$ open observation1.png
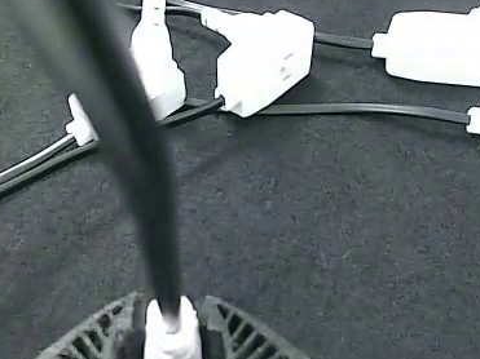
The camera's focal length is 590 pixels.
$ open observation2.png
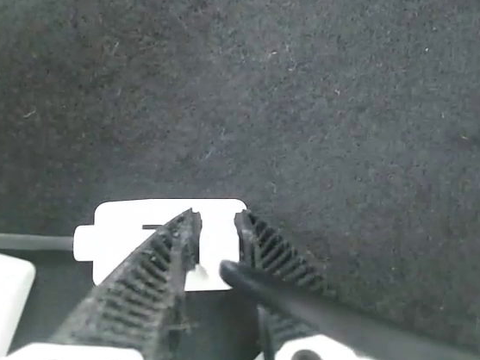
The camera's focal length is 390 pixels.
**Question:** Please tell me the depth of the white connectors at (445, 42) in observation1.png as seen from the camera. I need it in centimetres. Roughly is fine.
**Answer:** Estimated at 27cm.

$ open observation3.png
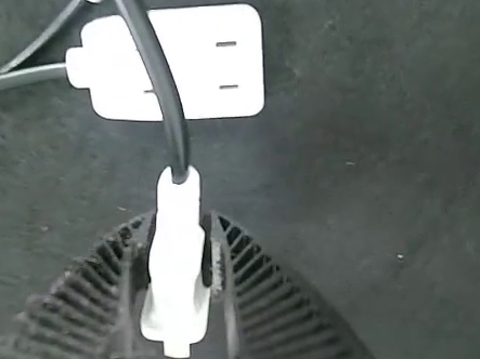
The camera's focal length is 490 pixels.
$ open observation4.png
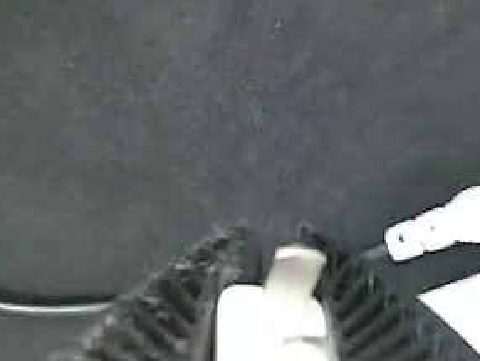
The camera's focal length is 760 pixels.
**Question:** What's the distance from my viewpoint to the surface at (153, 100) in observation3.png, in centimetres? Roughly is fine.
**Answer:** It's roughly 14cm from the lens.

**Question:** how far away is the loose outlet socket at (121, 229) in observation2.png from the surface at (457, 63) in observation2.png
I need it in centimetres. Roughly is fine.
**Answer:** Roughly 15cm in a straight line.

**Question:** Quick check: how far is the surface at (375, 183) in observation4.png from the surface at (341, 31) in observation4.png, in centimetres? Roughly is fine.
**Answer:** Looks like 4cm.

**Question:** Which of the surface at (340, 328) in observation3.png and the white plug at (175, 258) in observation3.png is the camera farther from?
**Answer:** The white plug at (175, 258) in observation3.png is further away.

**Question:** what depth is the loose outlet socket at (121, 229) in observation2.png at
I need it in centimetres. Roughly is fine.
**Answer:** 13cm from the camera.

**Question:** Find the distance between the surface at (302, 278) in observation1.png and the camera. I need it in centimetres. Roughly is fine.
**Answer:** I'd say 23cm.

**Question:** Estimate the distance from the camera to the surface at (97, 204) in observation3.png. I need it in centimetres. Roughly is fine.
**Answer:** The depth is 17cm.

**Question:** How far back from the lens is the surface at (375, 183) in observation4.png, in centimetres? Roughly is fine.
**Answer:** The surface at (375, 183) in observation4.png sits about 17cm away.

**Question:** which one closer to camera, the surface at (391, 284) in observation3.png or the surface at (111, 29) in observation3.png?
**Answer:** The surface at (111, 29) in observation3.png, it seems.

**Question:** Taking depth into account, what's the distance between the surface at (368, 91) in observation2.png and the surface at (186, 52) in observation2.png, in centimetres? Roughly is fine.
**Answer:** That's roughly 7cm.

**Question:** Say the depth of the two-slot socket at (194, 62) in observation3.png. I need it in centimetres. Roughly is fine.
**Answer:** 13cm or so.

